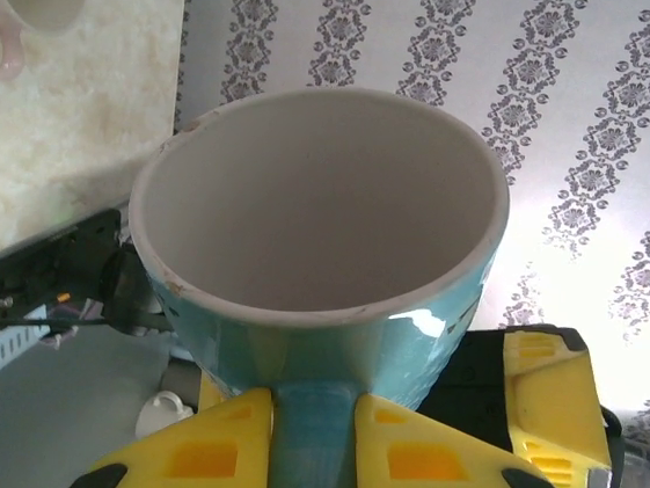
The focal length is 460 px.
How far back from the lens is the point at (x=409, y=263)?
140 millimetres
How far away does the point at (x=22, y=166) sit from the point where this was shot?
407 millimetres
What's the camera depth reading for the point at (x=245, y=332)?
80 millimetres
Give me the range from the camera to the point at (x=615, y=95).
621 millimetres
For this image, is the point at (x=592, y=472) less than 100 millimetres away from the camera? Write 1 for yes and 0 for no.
0
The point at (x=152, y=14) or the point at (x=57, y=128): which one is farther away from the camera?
The point at (x=152, y=14)
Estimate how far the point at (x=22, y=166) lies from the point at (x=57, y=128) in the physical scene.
55 millimetres
